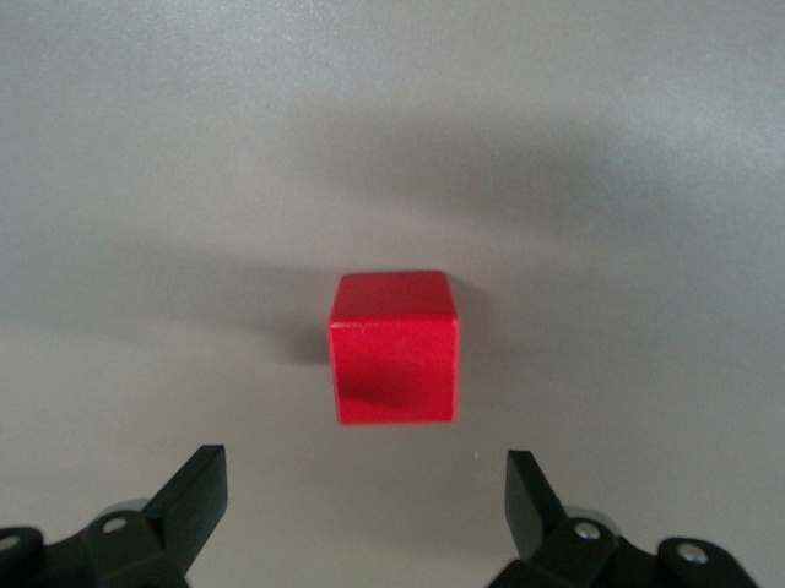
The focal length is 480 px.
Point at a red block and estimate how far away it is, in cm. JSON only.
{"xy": [394, 349], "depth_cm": 18.4}
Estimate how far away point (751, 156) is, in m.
0.200
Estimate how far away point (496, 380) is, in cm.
24.6
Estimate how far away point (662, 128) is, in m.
0.195
